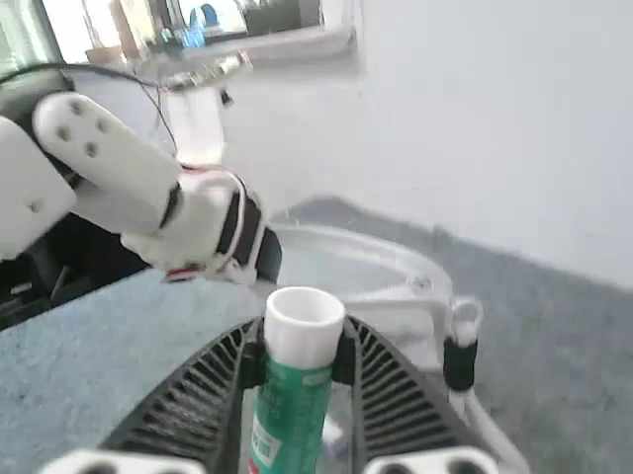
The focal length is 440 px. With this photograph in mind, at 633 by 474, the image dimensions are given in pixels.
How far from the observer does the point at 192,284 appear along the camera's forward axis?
0.592 meters

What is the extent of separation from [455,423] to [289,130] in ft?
2.624

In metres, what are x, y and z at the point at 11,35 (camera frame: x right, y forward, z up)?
(-1.488, 2.090, 0.959)

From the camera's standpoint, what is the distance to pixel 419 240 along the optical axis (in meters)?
0.615

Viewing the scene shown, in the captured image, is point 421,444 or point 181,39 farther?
point 181,39

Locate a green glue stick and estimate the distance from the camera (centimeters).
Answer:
(295, 400), 12.1 centimeters

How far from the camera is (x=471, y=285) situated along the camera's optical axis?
0.502m

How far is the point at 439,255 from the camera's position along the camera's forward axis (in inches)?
22.47

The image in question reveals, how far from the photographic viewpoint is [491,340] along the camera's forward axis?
1.376 feet

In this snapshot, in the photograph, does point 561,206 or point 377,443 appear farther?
point 561,206

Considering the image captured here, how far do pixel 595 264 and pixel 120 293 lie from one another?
575 millimetres

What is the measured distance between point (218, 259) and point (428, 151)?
425 mm

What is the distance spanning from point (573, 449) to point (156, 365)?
372mm

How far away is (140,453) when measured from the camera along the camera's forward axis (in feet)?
0.250

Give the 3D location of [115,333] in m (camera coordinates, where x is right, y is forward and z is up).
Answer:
(-0.242, 0.515, -0.110)

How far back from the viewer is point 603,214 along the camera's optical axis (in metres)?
0.456

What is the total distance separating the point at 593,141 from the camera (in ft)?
1.449
